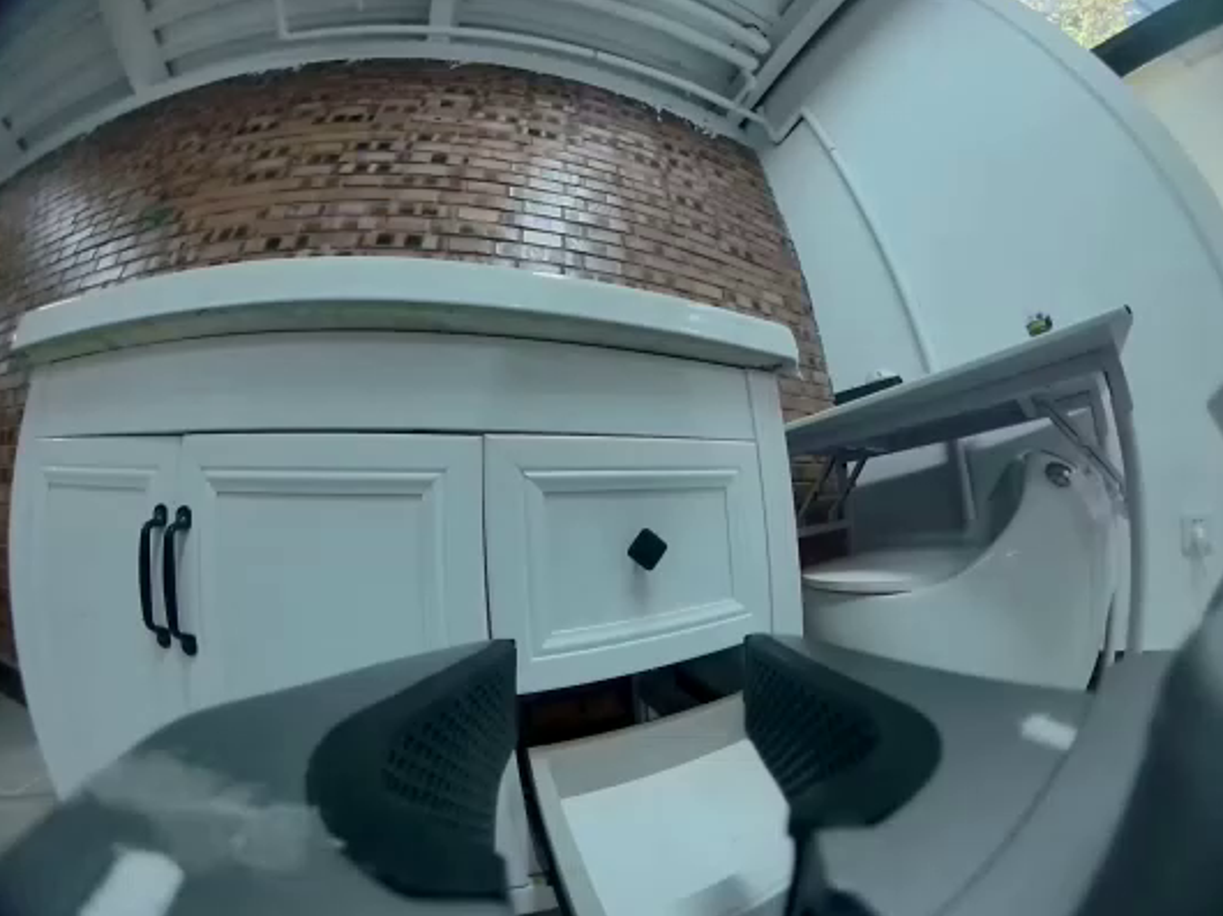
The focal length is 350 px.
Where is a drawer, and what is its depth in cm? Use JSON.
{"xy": [566, 506], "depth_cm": 29.9}
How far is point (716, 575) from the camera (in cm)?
34.2
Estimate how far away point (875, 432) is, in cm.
51.6
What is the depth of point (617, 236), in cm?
83.6
